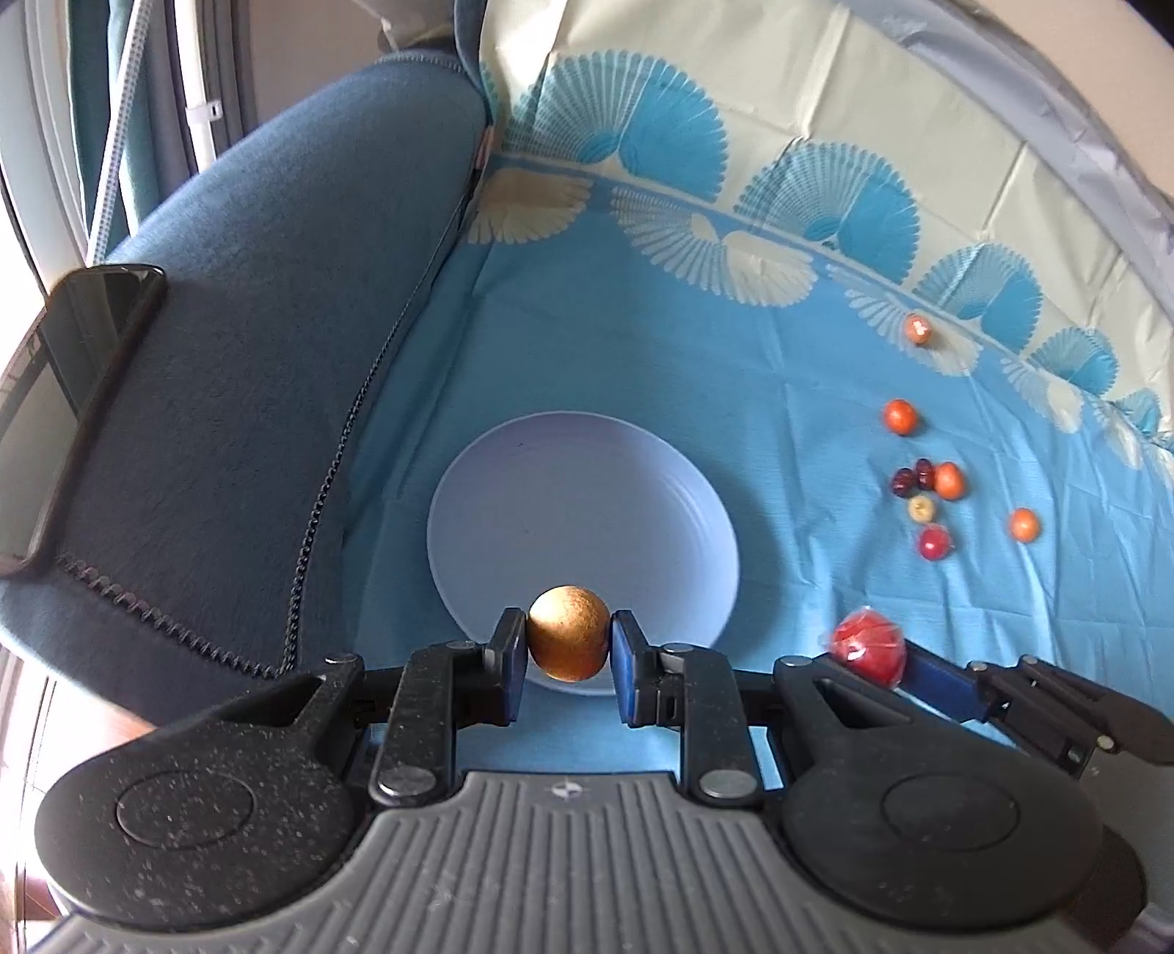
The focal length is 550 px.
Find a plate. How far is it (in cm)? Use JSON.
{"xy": [514, 470], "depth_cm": 35.7}
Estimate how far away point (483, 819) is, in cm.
5.4
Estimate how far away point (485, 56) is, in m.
0.461
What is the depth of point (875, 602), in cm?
37.0
